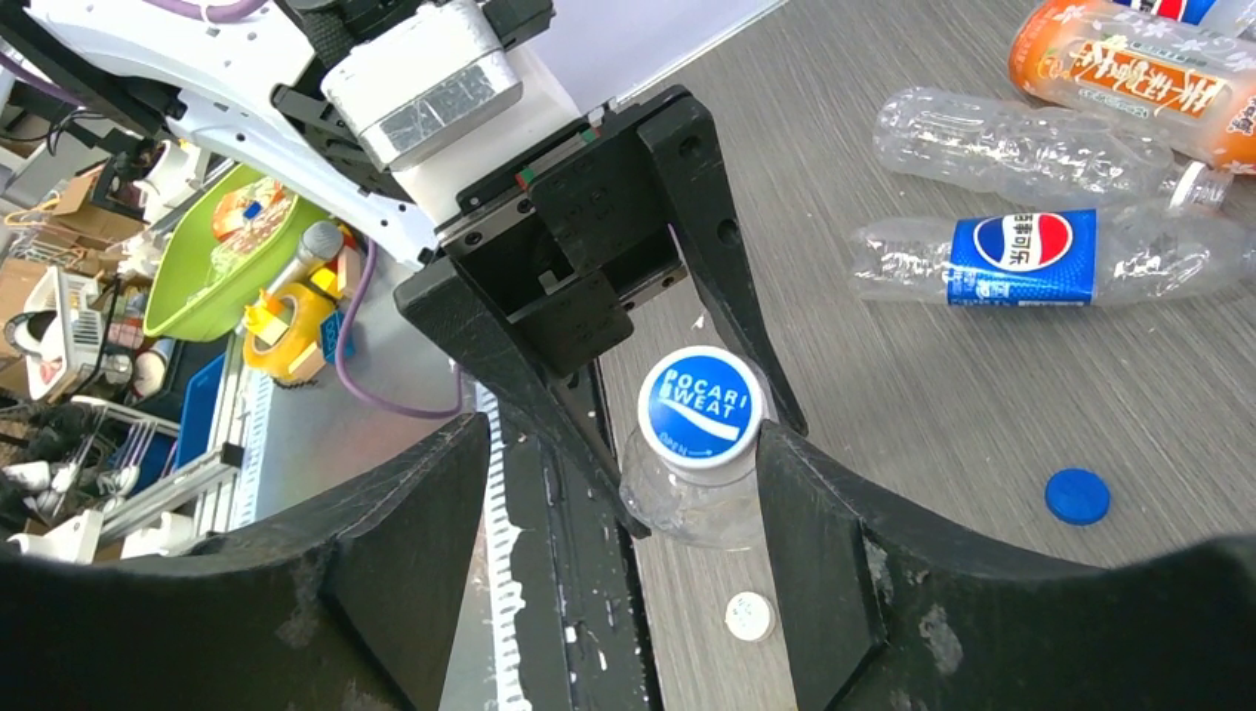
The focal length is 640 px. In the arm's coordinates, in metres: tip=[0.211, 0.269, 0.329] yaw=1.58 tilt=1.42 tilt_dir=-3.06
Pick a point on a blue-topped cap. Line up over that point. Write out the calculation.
Blue-topped cap: pixel (699, 403)
Spot straight below the gripper: (865, 610)
Error right in the picture ≈ 0.019 m (measured in the arm's xy plane; from this camera angle, the point appears left of the landing spot)
Error up in the picture ≈ 0.005 m
Picture right, in the arm's axes = (cos(yaw), sin(yaw)) = (cos(1.58), sin(1.58)) = (-0.009, 1.000)
Picture up, in the arm's axes = (-sin(yaw), cos(yaw)) = (-1.000, -0.009)
Move = error right · picture right + error up · picture up = 0.019 · (-0.009, 1.000) + 0.005 · (-1.000, -0.009) = (-0.005, 0.019) m
New position = tip + move = (0.211, 0.269) + (-0.005, 0.019) = (0.206, 0.288) m
Length of the move = √((-0.005)² + 0.019²) = 0.01965 m
Lined up before moving (within 0.02 m)? 0.01965 < 0.02, so yes
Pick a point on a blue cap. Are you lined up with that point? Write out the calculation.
Blue cap: pixel (1079, 499)
Spot straight below the gripper: (865, 610)
Error right in the picture ≈ 0.126 m
Error up in the picture ≈ 0.047 m
Picture right, in the arm's axes = (cos(yaw), sin(yaw)) = (cos(1.58), sin(1.58)) = (-0.009, 1.000)
Picture up, in the arm's axes = (-sin(yaw), cos(yaw)) = (-1.000, -0.009)
Move = error right · picture right + error up · picture up = 0.126 · (-0.009, 1.000) + 0.047 · (-1.000, -0.009) = (-0.048, 0.126) m
New position = tip + move = (0.211, 0.269) + (-0.048, 0.126) = (0.163, 0.395) m
Length of the move = √((-0.048)² + 0.126²) = 0.135 m
Lined up (within 0.02 m)? 0.135 ≥ 0.02, so no
